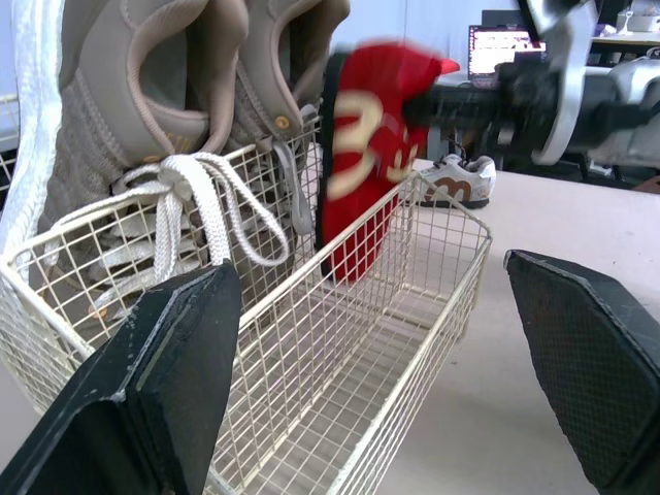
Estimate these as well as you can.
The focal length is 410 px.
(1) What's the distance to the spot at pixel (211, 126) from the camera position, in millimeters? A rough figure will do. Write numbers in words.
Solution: two hundred twenty millimetres
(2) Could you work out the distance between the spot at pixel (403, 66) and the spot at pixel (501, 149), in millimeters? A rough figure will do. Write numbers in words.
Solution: seventy-eight millimetres
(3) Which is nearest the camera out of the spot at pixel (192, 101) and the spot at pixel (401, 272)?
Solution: the spot at pixel (192, 101)
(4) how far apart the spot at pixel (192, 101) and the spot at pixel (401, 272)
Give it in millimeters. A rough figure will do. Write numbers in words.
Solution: two hundred fifty millimetres
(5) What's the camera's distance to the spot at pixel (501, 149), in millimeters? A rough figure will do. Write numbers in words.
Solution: two hundred forty-eight millimetres
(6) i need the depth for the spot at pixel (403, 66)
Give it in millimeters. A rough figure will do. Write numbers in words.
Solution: two hundred twenty-nine millimetres
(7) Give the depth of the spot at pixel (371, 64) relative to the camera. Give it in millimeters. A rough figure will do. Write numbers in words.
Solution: two hundred thirty-three millimetres
